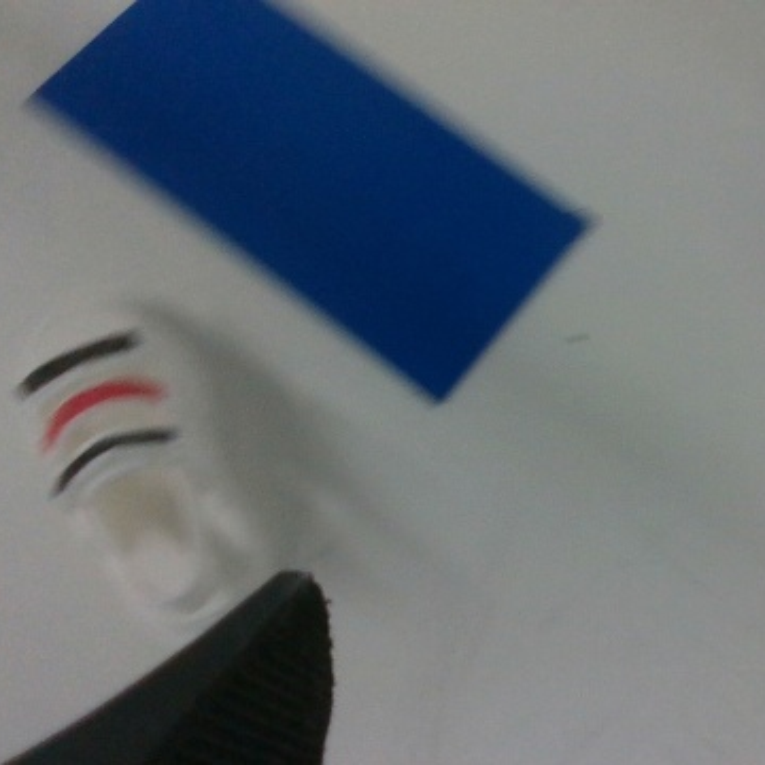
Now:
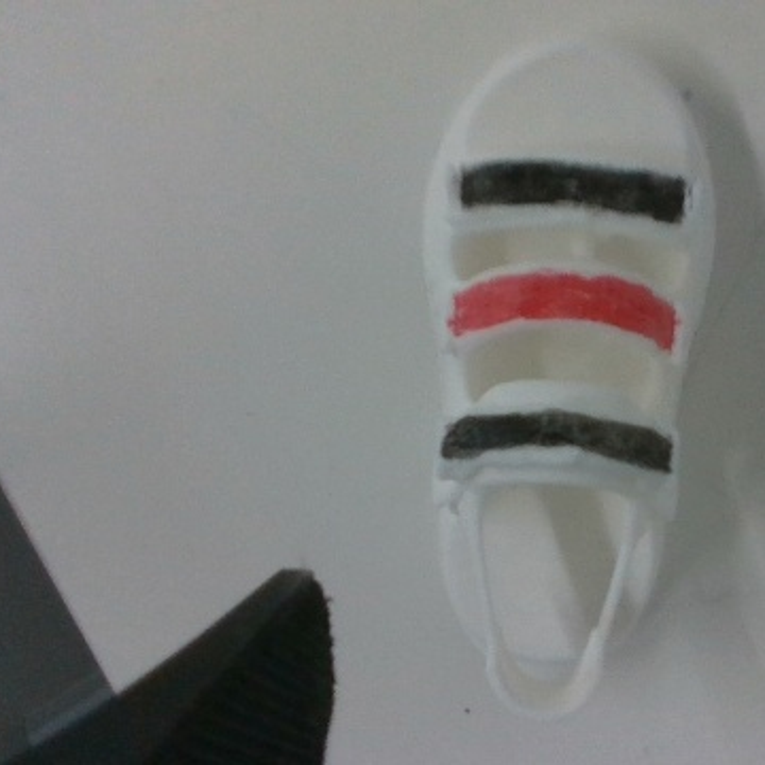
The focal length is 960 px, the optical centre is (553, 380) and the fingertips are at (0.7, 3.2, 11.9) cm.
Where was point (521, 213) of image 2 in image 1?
[58, 380]
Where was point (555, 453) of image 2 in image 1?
[100, 458]
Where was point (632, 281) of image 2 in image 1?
[121, 379]
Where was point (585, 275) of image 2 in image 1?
[96, 386]
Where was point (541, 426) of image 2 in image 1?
[90, 452]
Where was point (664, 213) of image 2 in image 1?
[123, 346]
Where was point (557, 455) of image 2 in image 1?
[101, 458]
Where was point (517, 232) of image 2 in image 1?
[60, 390]
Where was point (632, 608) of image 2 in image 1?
[235, 549]
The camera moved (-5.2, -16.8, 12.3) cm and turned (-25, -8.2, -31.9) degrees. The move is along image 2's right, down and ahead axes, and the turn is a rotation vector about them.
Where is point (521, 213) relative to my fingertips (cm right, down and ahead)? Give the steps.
In image 1: (58, 380)
Lens distortion: small
With the camera's turn undone = (58, 380) rotated by (25, 8.2, 31.9) degrees = (355, -297)
Parallax in y = -297 - 213 = -510 px
Pixels from centre = -297 - 380 = -677 px
Depth = (focal length * move down - pixels from centre * move ahead) / parallax = (960 * (-16.8) - (-677) * 12.3) / (-510) = (-16128 - (-8327.1)) / (-510) = -7800.9 / (-510) = 15.3 cm
Right of the camera = (x - centre x) * depth / focal length = (521 - 553) * 15.3 / 960 = -0.5 cm
Down from the camera = (y - centre y) * depth / focal length = (213 - 380) * 15.3 / 960 = -2.7 cm
Offset = (right, down, depth) - fingertips = (-0.5, -2.7, 15.3) - (0.7, 3.2, 11.9) = (-1.2, -5.9, 3.4) cm
Would the fingertips close on that exact spot? no
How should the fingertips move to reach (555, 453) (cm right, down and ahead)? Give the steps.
In image 1: (100, 458)
Lens distortion: small
With the camera's turn undone = (100, 458) rotated by (25, 8.2, 31.9) degrees = (360, -185)
Parallax in y = -185 - 453 = -638 px
Pixels from centre = -185 - 380 = -565 px
Depth = (focal length * move down - pixels from centre * move ahead) / parallax = (960 * (-16.8) - (-565) * 12.3) / (-638) = (-16128 - (-6949.5)) / (-638) = -9178.5 / (-638) = 14.4 cm
Right of the camera = (x - centre x) * depth / focal length = (555 - 553) * 14.4 / 960 = 0.0 cm
Down from the camera = (y - centre y) * depth / focal length = (453 - 380) * 14.4 / 960 = 1.1 cm
Offset = (right, down, depth) - fingertips = (0.0, 1.1, 14.4) - (0.7, 3.2, 11.9) = (-0.7, -2.1, 2.5) cm
Would the fingertips close on that exact spot? no
